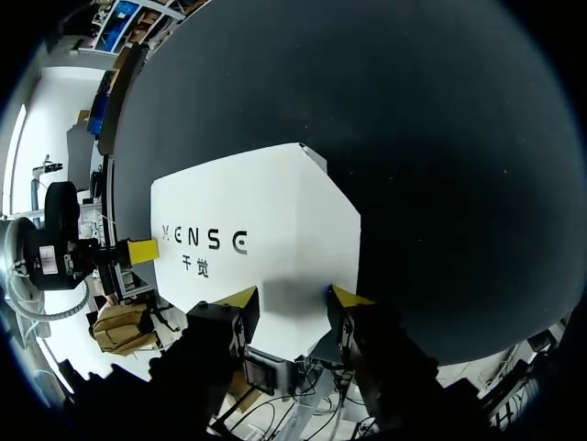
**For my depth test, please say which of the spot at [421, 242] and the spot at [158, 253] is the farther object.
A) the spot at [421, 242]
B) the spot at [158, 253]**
B

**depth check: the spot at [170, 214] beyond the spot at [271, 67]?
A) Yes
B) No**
A

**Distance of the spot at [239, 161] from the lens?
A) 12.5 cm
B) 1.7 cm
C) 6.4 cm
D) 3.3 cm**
A

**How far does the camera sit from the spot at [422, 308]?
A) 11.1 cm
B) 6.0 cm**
A

